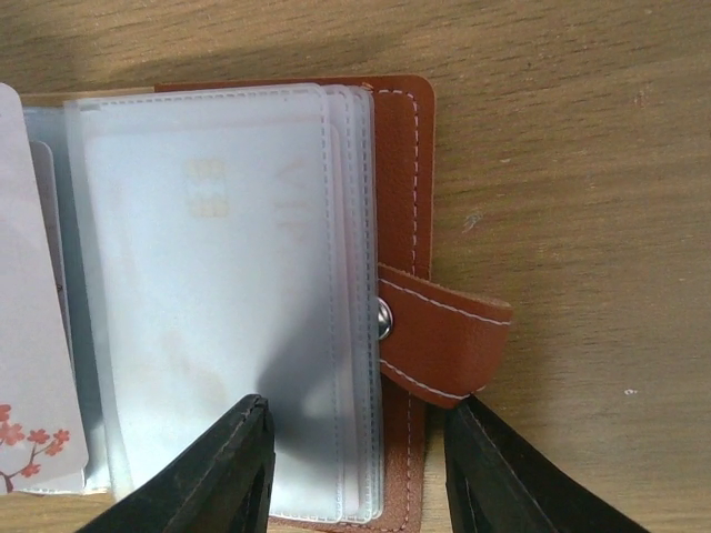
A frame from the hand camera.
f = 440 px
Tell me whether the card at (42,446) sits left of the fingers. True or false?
True
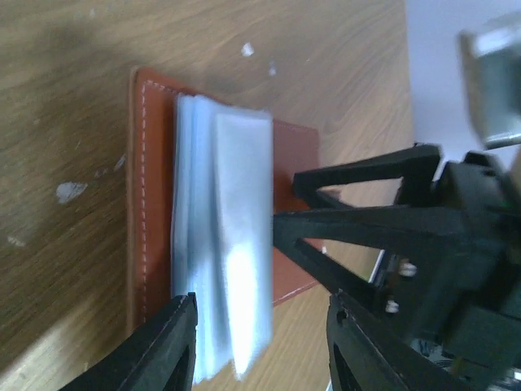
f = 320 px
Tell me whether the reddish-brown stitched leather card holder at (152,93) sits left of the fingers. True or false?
True
